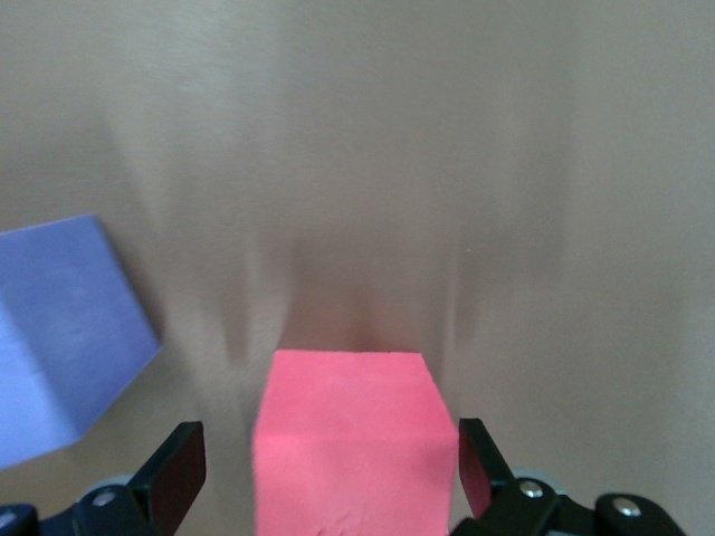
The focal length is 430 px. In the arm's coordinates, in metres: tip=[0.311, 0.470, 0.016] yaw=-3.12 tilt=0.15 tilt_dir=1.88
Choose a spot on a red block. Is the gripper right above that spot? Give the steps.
Red block: pixel (352, 447)
Spot straight below the gripper: (331, 427)
Gap right in the picture ≈ 0.006 m
Gap up in the picture ≈ 0.019 m, ignoring height (the point only appears below the landing spot because of the viewpoint)
Picture right, in the arm's axes = (cos(yaw), sin(yaw)) = (cos(-3.12), sin(-3.12)) = (-1.000, -0.022)
Picture up, in the arm's axes = (-sin(yaw), cos(yaw)) = (0.022, -1.000)
Move = gap right · picture right + gap up · picture up = 0.006 · (-1.000, -0.022) + 0.019 · (0.022, -1.000) = (-0.006, -0.019) m
Goal = tip + move = (0.311, 0.470) + (-0.006, -0.019) = (0.305, 0.451) m
Distance to move = √((-0.006)² + (-0.019)²) = 0.01992 m
Lined up (within 0.02 m)? 0.01992 < 0.02, so yes
